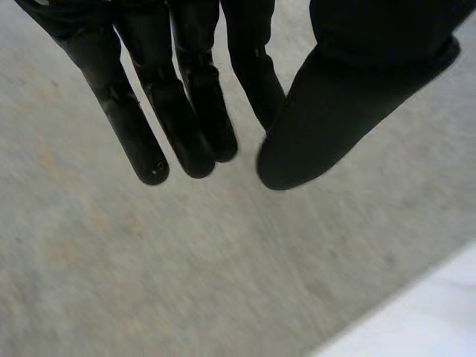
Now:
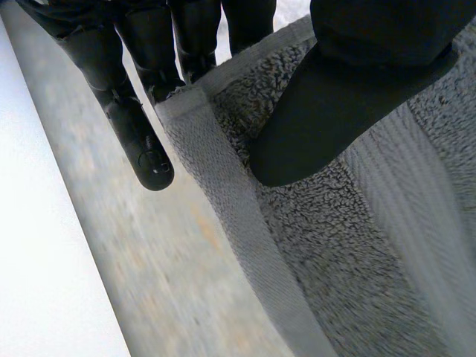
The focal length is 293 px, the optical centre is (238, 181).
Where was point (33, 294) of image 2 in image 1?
out of view
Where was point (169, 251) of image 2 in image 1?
[1, 174]
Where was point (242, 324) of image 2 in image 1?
[63, 247]
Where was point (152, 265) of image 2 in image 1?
out of view
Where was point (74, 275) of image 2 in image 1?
out of view
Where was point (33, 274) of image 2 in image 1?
out of view
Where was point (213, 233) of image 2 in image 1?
[51, 165]
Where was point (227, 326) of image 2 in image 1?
[48, 246]
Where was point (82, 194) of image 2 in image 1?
out of view
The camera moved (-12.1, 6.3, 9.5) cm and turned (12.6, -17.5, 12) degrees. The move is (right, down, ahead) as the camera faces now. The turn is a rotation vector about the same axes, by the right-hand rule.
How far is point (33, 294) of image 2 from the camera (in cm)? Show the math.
In image 1: out of view, so can't triangulate
Depth ≈ 49.7 cm
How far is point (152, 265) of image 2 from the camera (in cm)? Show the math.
In image 1: out of view, so can't triangulate
Depth ≈ 55.1 cm
